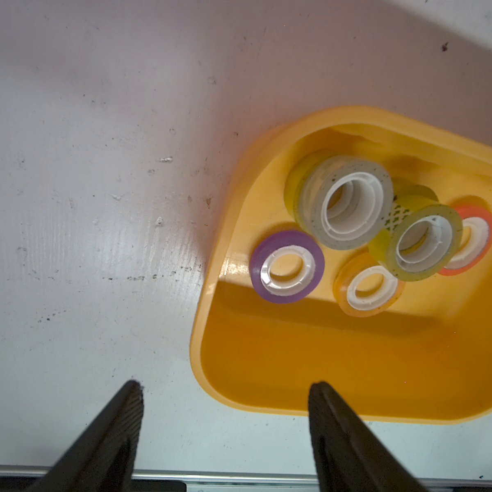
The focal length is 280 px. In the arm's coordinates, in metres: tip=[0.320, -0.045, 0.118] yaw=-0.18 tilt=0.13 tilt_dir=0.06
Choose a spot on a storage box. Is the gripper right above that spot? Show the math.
Storage box: at (341, 361)
Where the gripper would land: (211, 315)
Offset right in the image ≈ 0.104 m
Offset up in the image ≈ -0.087 m
Image right, in the arm's axes = (cos(yaw), sin(yaw)) = (cos(-0.18), sin(-0.18)) = (0.984, -0.179)
Image up, in the arm's axes = (-sin(yaw), cos(yaw)) = (0.179, 0.984)
Move = offset right · image right + offset up · image up = 0.104 · (0.984, -0.179) + (-0.087) · (0.179, 0.984) = (0.087, -0.104) m
Target = tip + move = (0.320, -0.045) + (0.087, -0.104) = (0.407, -0.149) m
Distance to move = √(0.087² + (-0.104)²) = 0.136 m
Lined up (within 0.02 m)? 0.136 ≥ 0.02, so no
